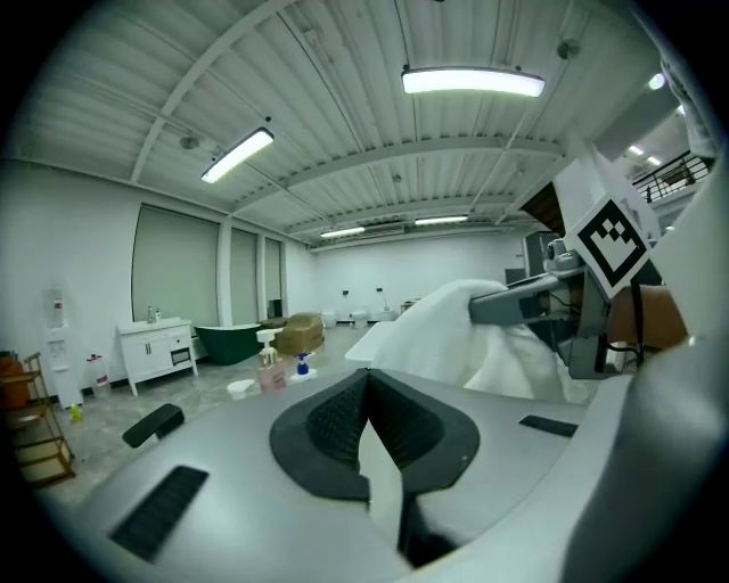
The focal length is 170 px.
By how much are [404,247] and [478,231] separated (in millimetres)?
2206

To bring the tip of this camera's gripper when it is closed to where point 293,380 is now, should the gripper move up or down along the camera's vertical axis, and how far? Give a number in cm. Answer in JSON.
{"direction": "down", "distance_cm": 19.4}

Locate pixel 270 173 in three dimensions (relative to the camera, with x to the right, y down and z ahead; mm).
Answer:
(-1440, -1719, 2154)

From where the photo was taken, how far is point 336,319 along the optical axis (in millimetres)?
5620

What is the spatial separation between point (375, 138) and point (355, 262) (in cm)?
390.4

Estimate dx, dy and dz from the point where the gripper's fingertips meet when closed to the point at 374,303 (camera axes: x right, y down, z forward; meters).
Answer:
(0.265, 0.471, 5.212)

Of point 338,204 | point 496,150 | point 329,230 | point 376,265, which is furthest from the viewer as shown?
point 376,265

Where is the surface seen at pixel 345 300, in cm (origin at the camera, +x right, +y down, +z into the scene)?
(-64.2, 44.0, 558.3)

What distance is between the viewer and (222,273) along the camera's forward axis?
2767mm

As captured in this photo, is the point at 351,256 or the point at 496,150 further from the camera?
the point at 351,256

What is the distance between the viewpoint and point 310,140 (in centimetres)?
166.7

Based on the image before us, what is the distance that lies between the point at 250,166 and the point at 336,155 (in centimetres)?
113.9

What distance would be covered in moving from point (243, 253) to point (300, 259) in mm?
1909

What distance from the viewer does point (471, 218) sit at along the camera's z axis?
13.582 feet

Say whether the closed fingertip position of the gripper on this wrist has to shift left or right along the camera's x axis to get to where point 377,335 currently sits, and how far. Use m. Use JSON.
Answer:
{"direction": "right", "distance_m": 0.134}

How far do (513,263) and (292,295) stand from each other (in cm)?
651.0

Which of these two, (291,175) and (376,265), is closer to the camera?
(291,175)

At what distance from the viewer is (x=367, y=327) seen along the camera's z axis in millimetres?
4967

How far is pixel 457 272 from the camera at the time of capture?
4.640m

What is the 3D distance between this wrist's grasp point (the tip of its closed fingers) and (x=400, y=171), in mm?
3046

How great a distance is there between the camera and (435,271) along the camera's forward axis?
4819mm

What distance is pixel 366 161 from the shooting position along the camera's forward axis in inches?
77.16

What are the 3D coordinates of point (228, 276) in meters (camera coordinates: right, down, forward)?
(-2.694, -0.206, 2.877)

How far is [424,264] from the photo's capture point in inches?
193.23

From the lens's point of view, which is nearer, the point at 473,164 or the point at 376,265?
the point at 473,164

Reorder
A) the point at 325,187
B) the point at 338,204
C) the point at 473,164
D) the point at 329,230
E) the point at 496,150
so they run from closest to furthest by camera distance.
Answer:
the point at 496,150, the point at 473,164, the point at 325,187, the point at 338,204, the point at 329,230

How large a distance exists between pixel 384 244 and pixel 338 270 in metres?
1.705
